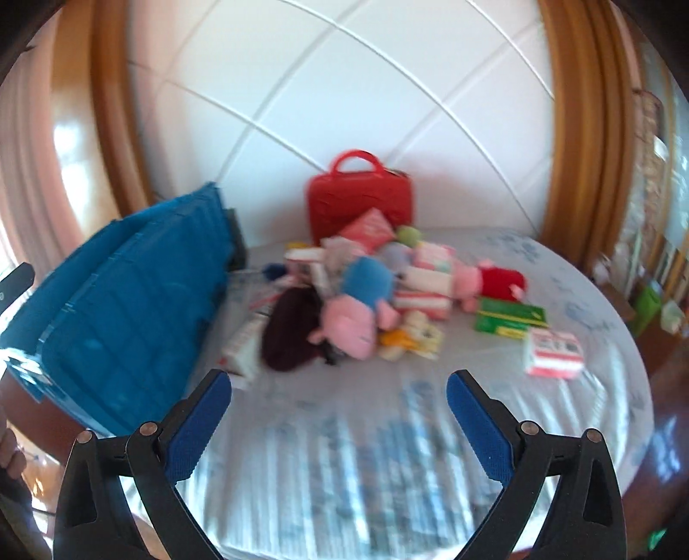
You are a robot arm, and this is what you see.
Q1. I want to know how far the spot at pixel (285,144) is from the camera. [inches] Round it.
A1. 29

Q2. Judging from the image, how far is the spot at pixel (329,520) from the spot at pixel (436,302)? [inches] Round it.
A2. 17

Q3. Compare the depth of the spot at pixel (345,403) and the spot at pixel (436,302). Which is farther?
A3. spot at pixel (436,302)

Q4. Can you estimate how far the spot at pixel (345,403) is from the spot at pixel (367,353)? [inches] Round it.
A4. 4

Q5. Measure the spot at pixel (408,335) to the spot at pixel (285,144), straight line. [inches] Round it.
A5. 27

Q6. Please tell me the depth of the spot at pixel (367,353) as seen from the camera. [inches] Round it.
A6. 19

